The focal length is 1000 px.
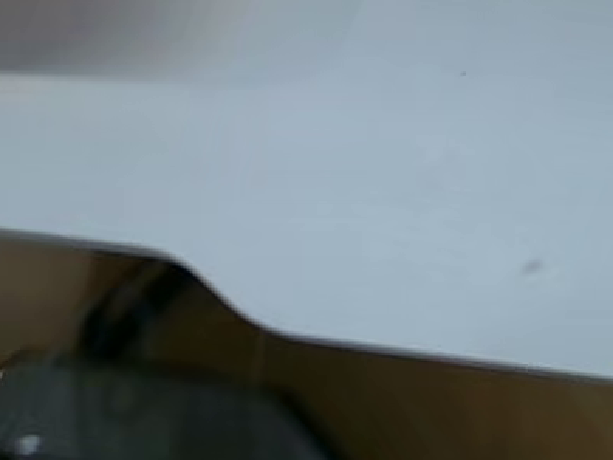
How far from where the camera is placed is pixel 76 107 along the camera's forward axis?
41.1 centimetres

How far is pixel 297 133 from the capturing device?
0.391m

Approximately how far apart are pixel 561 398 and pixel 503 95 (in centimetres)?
55.6

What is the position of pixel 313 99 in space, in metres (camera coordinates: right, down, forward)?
(0.002, -0.052, 0.393)

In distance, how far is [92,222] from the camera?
1.299 feet

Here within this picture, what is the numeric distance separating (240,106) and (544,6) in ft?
0.409

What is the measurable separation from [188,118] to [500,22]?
0.129m

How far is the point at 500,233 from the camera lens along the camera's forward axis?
36.7 cm

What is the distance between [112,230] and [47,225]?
28 mm

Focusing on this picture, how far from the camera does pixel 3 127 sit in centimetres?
41.4

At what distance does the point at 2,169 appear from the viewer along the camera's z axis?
41.0 cm

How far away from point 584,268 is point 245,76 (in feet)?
0.493

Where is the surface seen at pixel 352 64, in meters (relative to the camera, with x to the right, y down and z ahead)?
(0.018, -0.066, 0.394)

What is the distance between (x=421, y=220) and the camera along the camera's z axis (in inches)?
14.68

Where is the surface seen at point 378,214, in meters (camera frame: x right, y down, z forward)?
(0.026, -0.007, 0.376)

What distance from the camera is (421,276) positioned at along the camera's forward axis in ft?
1.207

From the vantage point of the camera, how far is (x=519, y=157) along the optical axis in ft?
1.222
